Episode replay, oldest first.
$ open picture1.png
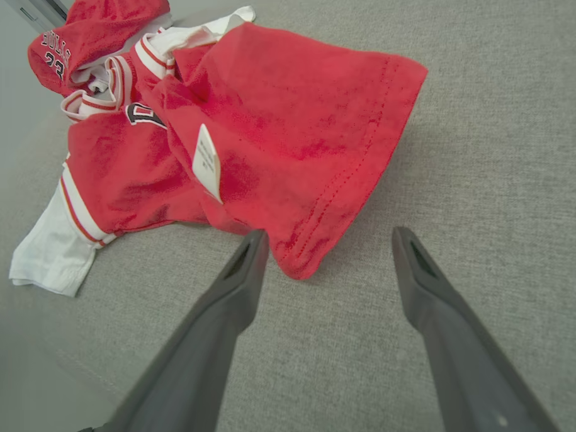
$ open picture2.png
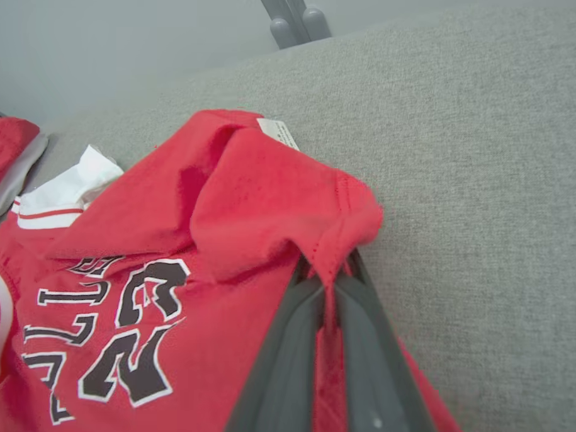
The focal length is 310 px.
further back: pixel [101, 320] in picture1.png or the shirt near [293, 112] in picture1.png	Pixel [101, 320] in picture1.png
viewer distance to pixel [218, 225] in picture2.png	6.0 inches
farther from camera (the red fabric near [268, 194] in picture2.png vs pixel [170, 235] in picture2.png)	Pixel [170, 235] in picture2.png
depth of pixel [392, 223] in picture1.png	6.0 inches
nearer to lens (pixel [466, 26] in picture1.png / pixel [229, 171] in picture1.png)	Pixel [229, 171] in picture1.png
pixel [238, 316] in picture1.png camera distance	3.4 inches
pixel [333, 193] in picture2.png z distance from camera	5.9 inches
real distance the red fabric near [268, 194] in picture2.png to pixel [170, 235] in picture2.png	3.1 inches
